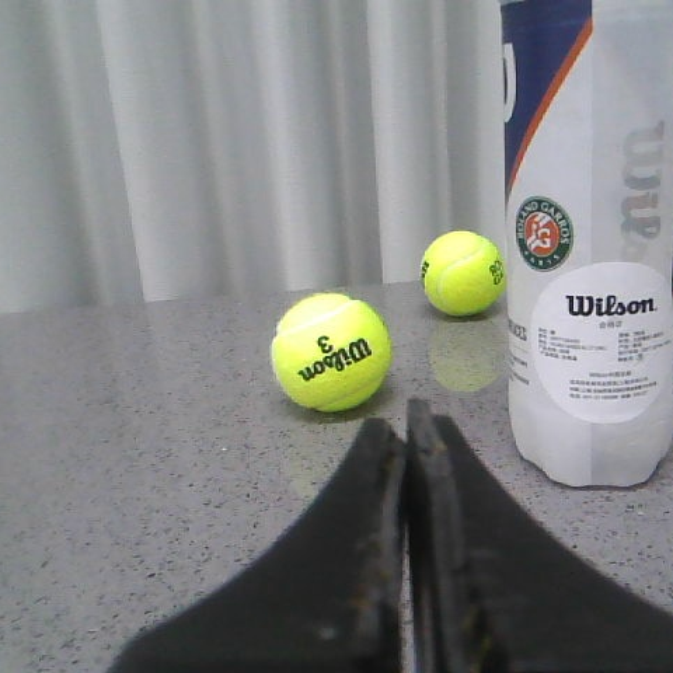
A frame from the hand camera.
Knock the can at x=595, y=239 into the ball at x=330, y=352: which way does the ball at x=330, y=352 go on camera, left or right? Left.
From the camera's viewpoint, on which side of the ball at x=330, y=352 is the can at x=595, y=239 not located: left or right? Left.
